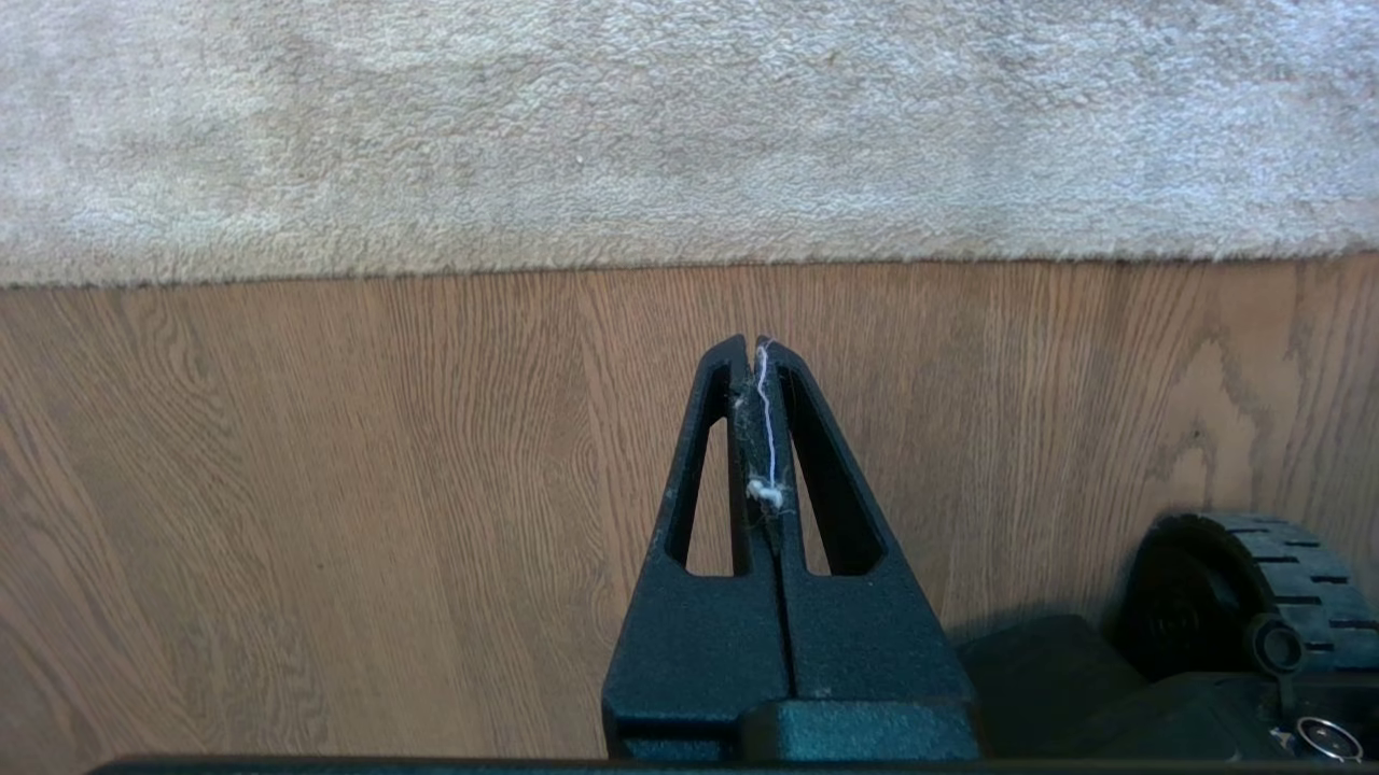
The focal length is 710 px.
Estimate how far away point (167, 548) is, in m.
0.56
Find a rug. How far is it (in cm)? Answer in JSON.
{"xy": [251, 138], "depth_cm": 40.5}
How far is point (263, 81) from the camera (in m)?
0.39
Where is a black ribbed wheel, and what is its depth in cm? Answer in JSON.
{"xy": [1228, 566], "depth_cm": 42.0}
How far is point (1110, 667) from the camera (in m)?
0.46
